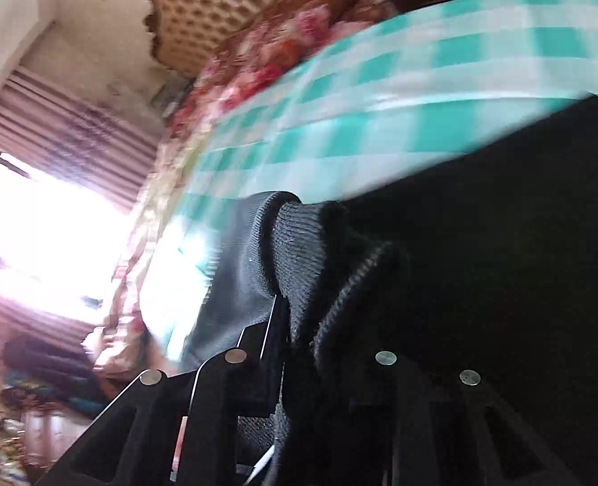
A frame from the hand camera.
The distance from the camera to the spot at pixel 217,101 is 101.3 centimeters.
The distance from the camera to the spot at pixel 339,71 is 35.4 centimeters.
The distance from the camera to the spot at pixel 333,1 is 70.2 centimeters.
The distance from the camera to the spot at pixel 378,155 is 23.5 centimeters.
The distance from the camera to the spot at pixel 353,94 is 30.3 centimeters.
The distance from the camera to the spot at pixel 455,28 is 21.0 centimeters.
